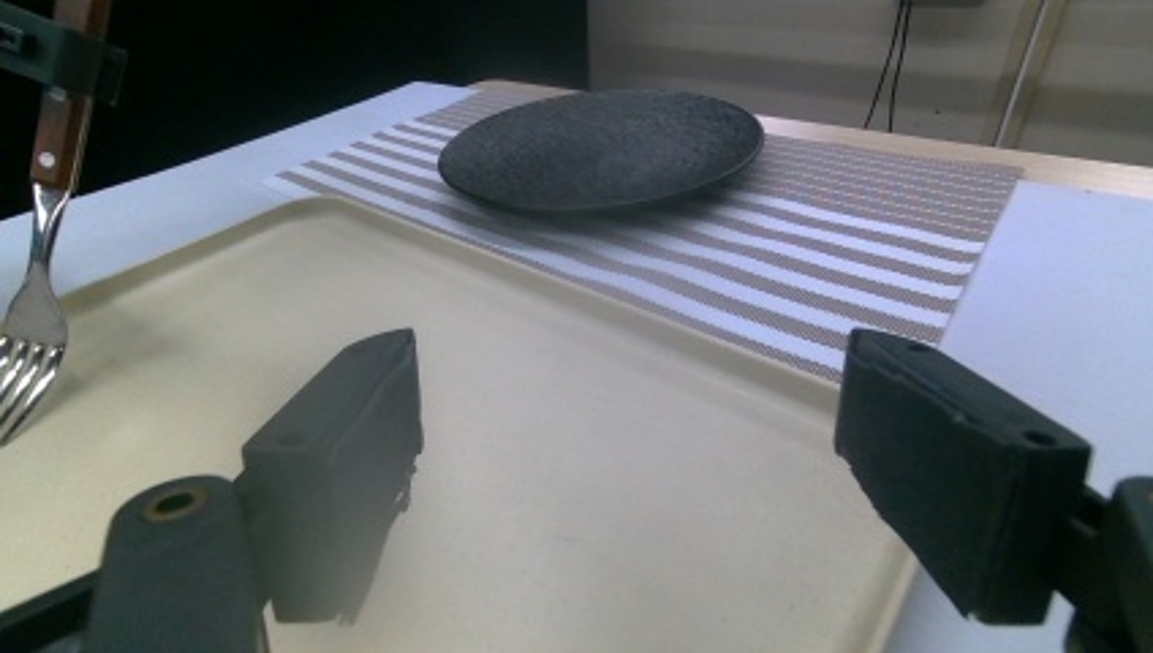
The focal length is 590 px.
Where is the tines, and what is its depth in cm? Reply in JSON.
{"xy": [28, 357], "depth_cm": 25.2}
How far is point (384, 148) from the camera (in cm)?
47.3
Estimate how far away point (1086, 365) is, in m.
0.21
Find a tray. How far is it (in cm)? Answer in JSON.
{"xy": [545, 409], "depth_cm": 21.7}
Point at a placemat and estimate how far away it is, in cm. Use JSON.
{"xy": [817, 246], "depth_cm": 29.3}
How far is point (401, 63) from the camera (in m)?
0.97
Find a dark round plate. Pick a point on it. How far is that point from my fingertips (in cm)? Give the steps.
Where the fingertips would meet: pixel (622, 360), depth: about 11.2 cm
Dark round plate: pixel (599, 148), depth: about 40.7 cm
Forward = object depth - fingertip depth = 40.7 - 11.2 = 29.5 cm
Right of the fingertips: about 0.8 cm
Down from the fingertips: about -12.9 cm
Total distance = sqrt(forward^2 + right^2 + down^2) = sqrt(29.5^2 + 0.8^2 + (-12.9)^2) = 32.2 cm
